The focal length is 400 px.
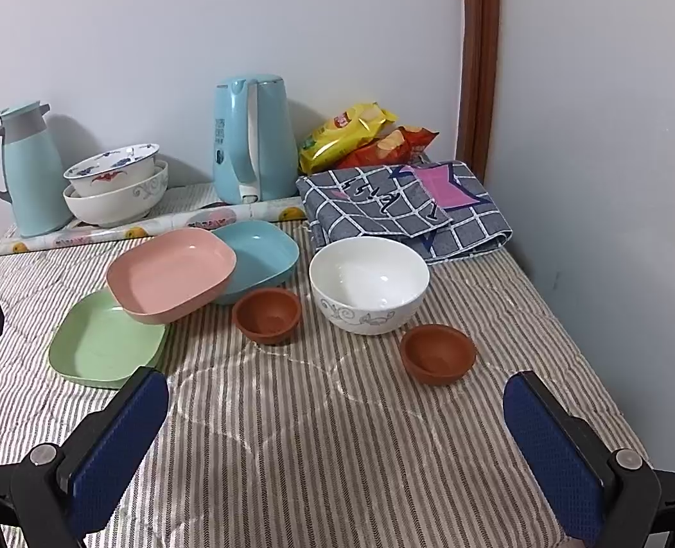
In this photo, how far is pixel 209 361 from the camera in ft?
1.248

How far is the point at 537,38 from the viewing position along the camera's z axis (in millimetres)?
492

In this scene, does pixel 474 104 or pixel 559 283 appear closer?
pixel 559 283

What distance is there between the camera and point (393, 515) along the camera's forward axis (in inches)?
10.17

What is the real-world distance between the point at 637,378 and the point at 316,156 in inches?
23.61

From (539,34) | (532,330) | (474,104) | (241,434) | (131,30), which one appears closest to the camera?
(241,434)

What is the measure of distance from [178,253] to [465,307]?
0.353 metres

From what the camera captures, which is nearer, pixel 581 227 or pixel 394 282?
pixel 394 282

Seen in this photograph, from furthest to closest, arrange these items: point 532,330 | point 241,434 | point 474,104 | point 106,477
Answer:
1. point 474,104
2. point 532,330
3. point 241,434
4. point 106,477

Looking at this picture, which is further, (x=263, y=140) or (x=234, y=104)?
(x=263, y=140)

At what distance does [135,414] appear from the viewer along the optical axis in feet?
0.286

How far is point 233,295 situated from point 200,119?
0.415 meters

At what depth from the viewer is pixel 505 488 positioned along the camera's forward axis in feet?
0.876

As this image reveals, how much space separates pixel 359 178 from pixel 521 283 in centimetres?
27.3

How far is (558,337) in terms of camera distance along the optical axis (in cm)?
39.7

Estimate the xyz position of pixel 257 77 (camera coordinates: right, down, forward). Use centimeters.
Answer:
(-12.2, -30.0, 54.1)

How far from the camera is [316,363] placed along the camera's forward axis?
14.97 inches

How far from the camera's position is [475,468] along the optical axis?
28.5 centimetres

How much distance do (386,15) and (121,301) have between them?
64.4cm

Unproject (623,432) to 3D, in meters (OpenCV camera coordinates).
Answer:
(0.280, 0.159, 0.290)

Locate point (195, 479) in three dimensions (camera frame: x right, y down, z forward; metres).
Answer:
(-0.116, 0.170, 0.279)

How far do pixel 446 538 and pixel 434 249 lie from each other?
0.364 m

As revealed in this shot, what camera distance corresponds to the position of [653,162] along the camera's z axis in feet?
1.115
